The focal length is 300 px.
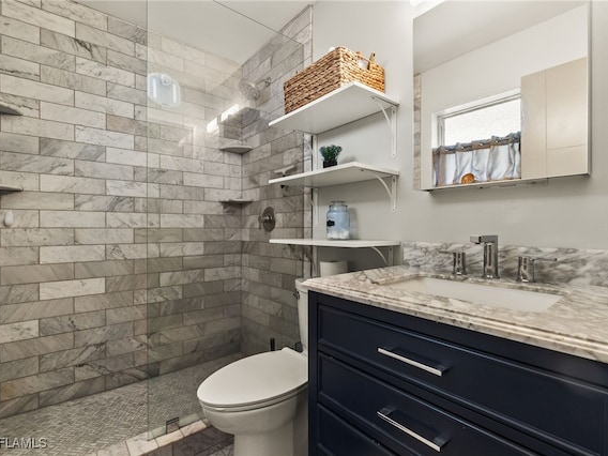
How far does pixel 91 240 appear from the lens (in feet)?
7.39

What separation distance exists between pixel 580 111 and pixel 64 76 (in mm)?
2940

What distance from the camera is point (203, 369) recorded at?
208 cm

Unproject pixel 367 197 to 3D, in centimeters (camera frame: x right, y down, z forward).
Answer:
(36, -17, 167)

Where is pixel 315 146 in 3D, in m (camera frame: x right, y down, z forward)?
(0.08, -0.56, 2.03)

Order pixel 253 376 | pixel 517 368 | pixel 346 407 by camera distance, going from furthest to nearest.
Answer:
1. pixel 253 376
2. pixel 346 407
3. pixel 517 368

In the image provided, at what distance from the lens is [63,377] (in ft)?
6.91

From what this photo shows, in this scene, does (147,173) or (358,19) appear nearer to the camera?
(358,19)

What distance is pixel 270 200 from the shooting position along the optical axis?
7.49ft

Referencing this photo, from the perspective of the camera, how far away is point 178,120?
2050 mm

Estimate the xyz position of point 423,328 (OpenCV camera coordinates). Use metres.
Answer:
(0.30, 0.25, 0.74)

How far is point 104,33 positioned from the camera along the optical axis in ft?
7.58

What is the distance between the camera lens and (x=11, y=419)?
75.3 inches

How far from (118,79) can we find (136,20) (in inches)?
19.1

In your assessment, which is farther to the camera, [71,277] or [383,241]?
[71,277]

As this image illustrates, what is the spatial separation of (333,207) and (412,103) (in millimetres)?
661

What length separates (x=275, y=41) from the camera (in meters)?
2.22

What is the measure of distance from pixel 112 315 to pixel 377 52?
2.52 m

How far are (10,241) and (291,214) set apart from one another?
5.95ft

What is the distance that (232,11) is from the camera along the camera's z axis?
2056mm

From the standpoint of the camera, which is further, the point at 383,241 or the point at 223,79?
the point at 223,79

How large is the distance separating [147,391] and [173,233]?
3.61ft

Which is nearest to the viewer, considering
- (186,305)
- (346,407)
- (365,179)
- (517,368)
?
(517,368)
